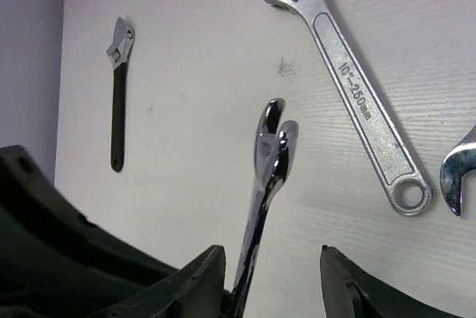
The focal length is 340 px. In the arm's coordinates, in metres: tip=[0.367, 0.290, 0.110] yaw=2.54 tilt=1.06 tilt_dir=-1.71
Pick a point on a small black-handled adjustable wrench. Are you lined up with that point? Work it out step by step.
Small black-handled adjustable wrench: pixel (120, 96)
Spot straight below the gripper: (271, 253)
Gap right in the image ≈ -0.320 m
Gap up in the image ≈ 0.171 m
Image right, in the arm's axes = (cos(yaw), sin(yaw)) = (cos(2.54), sin(2.54)) = (-0.824, 0.566)
Image up, in the arm's axes = (-sin(yaw), cos(yaw)) = (-0.566, -0.824)
Move = gap right × image right + gap up × image up = -0.320 × (-0.824, 0.566) + 0.171 × (-0.566, -0.824) = (0.167, -0.322) m
Target = tip + move = (0.367, 0.290) + (0.167, -0.322) = (0.534, -0.032) m
Distance to move = √(0.167² + (-0.322)²) = 0.363 m
Lined up (within 0.02 m)? 0.363 ≥ 0.02, so no
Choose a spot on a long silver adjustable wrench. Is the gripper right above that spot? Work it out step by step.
Long silver adjustable wrench: pixel (365, 96)
Spot straight below the gripper: (271, 253)
Gap right in the image ≈ 0.003 m
Gap up in the image ≈ 0.096 m
Image right, in the arm's axes = (cos(yaw), sin(yaw)) = (cos(2.54), sin(2.54)) = (-0.824, 0.566)
Image up, in the arm's axes = (-sin(yaw), cos(yaw)) = (-0.566, -0.824)
Move = gap right × image right + gap up × image up = 0.003 × (-0.824, 0.566) + 0.096 × (-0.566, -0.824) = (-0.057, -0.077) m
Target = tip + move = (0.367, 0.290) + (-0.057, -0.077) = (0.310, 0.213) m
Distance to move = √((-0.057)² + (-0.077)²) = 0.096 m
Lined up (within 0.02 m)? 0.096 ≥ 0.02, so no
